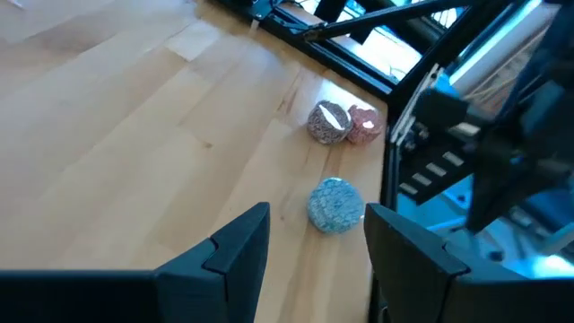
gripper has to go left to reach the blue disc seen at 334,205?
[A] Yes
[B] No
B
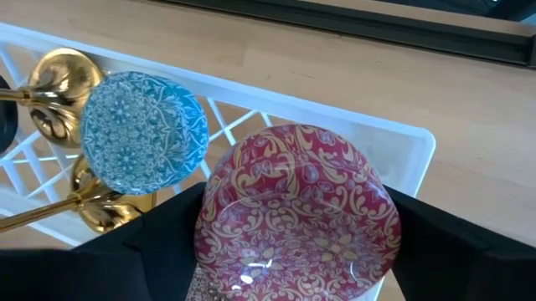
gripper has to go left to reach the blue patterned bowl seen at 144,133?
[A] Yes
[B] No
A
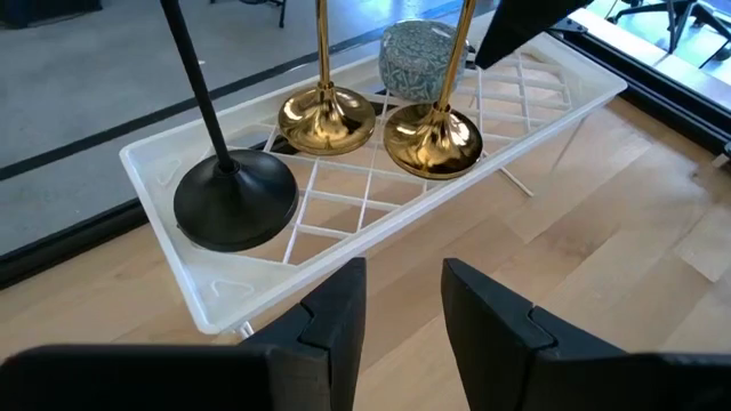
gripper has to go left to reach the rack seen at 217,299?
[A] Yes
[B] No
A
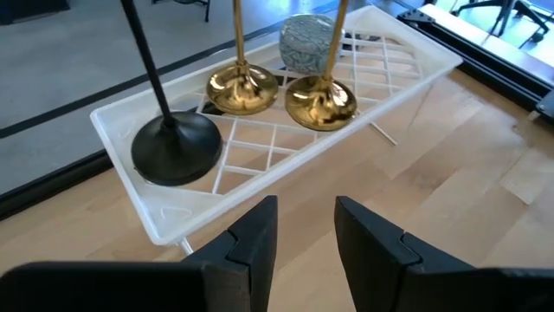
gripper has to go left to reach the grey-blue disc seen at 306,42?
[A] No
[B] Yes
A
